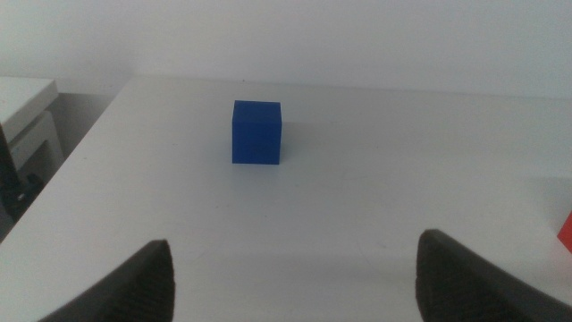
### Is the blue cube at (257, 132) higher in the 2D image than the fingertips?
yes

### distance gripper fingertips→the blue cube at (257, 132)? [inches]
12 in

